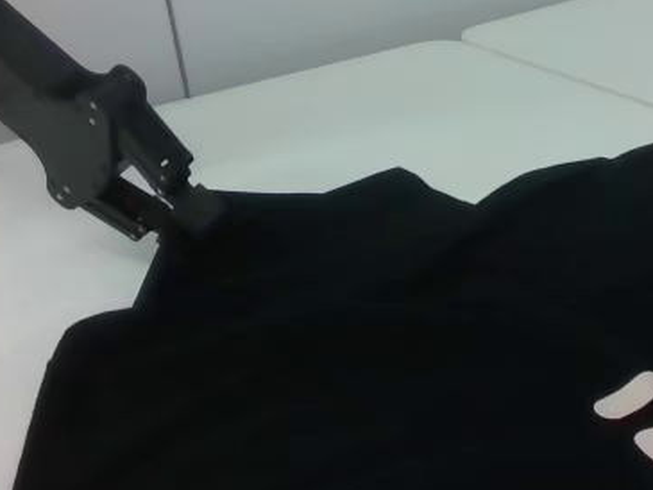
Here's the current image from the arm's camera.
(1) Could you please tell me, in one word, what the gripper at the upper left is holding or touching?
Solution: Fabric
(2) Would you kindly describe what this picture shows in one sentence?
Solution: A dark robotic gripper at the upper left grasps the edge of a large piece of black fabric spread over a white surface, with a grey panelled wall behind.
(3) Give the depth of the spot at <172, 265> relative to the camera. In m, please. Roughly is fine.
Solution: 0.53 m
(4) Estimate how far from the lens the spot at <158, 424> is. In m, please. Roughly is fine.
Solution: 0.41 m
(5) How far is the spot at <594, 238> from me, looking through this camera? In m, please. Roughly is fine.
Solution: 0.50 m
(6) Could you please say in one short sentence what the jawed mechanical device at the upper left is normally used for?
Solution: It is normally used for grasping and moving objects.
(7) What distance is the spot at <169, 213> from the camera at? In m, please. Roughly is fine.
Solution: 0.54 m
